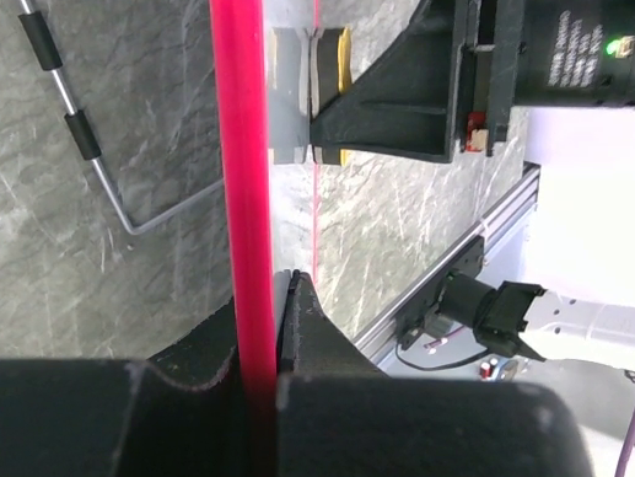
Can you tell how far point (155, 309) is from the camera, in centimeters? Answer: Approximately 33.9 cm.
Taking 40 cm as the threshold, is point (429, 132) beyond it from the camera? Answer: No.
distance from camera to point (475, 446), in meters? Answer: Approximately 0.033 m.
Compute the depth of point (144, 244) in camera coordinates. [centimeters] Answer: Approximately 31.4 cm.
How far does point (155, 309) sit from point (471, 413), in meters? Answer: Approximately 0.333 m.
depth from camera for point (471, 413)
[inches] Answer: Approximately 1.3 in.
